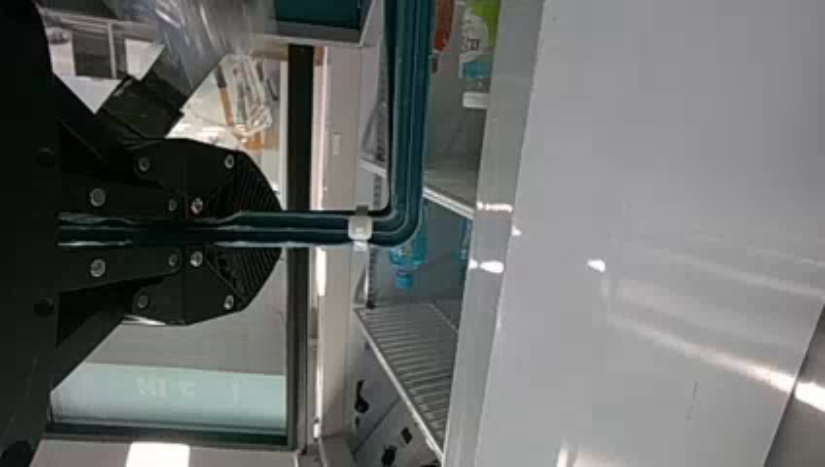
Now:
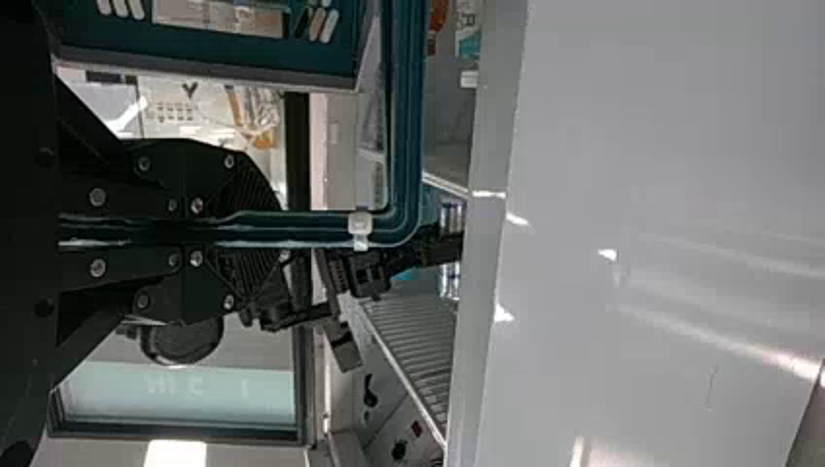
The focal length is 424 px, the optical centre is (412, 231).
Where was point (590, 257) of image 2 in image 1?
[586, 274]
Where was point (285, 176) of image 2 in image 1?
[283, 177]
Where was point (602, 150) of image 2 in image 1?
[599, 176]
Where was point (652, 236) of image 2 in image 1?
[643, 255]
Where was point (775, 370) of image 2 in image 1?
[754, 383]
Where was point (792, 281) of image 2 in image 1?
[771, 299]
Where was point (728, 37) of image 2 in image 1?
[716, 75]
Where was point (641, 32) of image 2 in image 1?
[638, 69]
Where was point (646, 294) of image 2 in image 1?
[637, 310]
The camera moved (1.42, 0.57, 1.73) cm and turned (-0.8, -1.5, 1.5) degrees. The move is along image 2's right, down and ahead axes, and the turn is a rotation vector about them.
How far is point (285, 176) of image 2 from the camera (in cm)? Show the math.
Same point in image 1: (283, 177)
Lens distortion: small
With the camera's turn undone = (283, 177) rotated by (0.8, 1.5, -1.5) degrees = (293, 175)
Disparity in x = 293 - 285 = 8 px, too small to triangulate
Depth ≈ 78.8 cm
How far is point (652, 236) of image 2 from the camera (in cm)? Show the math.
Same point in image 1: (643, 255)
Lens distortion: small
With the camera's turn undone = (643, 255) rotated by (0.8, 1.5, -1.5) degrees = (658, 243)
Disparity in y = 243 - 236 = 7 px, too small to triangulate
Depth ≈ 31.3 cm
